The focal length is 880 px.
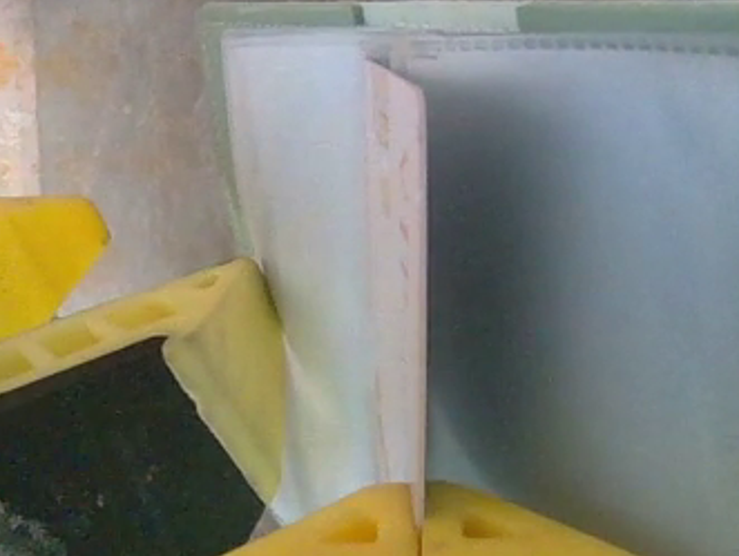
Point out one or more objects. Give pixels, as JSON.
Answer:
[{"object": "thin pale sheet", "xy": [396, 271]}]

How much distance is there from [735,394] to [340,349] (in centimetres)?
7.9

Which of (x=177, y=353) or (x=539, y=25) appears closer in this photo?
(x=539, y=25)

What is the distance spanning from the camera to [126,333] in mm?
136

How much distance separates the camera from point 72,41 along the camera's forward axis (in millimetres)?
404

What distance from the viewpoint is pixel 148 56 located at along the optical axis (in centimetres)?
27.0

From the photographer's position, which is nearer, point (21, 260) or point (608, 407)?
point (608, 407)

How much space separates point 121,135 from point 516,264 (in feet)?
0.82

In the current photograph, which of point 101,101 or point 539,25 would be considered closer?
point 539,25

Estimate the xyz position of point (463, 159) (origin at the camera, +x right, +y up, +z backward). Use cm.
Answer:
(1.1, 1.4, -10.3)

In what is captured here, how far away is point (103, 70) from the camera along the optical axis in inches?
13.35

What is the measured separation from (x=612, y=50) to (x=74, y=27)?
364 mm

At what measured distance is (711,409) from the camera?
75 mm

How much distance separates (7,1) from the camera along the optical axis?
22.32 inches

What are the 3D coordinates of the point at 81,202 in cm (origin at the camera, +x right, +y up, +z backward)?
(-7.5, 2.0, -23.2)

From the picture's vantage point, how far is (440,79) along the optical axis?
0.10 meters

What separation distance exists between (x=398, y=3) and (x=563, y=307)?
0.06m

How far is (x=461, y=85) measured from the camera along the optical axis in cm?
10.1
